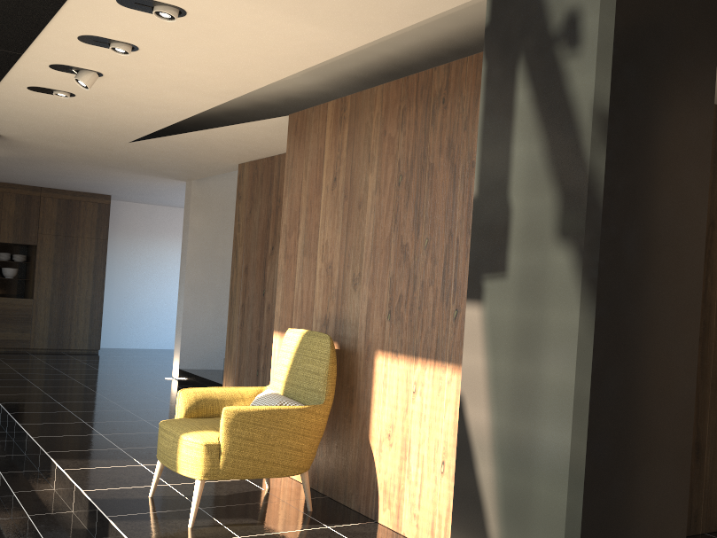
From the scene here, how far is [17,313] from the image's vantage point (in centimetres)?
1244

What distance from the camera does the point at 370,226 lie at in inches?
196

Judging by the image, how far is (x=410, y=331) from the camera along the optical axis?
15.0 ft

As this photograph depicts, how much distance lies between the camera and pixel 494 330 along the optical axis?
84 centimetres

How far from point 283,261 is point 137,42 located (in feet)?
6.84

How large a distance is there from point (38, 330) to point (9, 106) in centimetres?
705

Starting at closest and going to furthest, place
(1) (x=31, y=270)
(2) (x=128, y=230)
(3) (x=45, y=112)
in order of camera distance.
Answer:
(3) (x=45, y=112), (1) (x=31, y=270), (2) (x=128, y=230)

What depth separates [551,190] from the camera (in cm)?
79

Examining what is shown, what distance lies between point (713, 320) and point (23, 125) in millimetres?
6009

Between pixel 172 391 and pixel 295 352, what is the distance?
4773 mm

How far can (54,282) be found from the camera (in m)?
12.8

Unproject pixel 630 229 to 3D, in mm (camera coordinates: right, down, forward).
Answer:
(261, -38, 769)

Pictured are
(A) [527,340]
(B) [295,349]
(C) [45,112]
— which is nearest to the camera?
(A) [527,340]

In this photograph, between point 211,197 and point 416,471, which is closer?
point 416,471

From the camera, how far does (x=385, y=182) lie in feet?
16.0

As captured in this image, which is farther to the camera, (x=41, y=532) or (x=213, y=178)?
(x=213, y=178)

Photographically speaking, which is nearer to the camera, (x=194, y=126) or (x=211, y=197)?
(x=194, y=126)

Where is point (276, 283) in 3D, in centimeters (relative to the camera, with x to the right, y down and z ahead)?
(-82, 14, 780)

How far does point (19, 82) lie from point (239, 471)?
3.23 metres

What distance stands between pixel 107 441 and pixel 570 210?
6.18 meters

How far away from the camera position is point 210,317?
10.6 metres

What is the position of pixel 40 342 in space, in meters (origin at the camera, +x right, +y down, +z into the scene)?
(-5.21, 1.20, 12.64)

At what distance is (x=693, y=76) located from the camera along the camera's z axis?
82cm
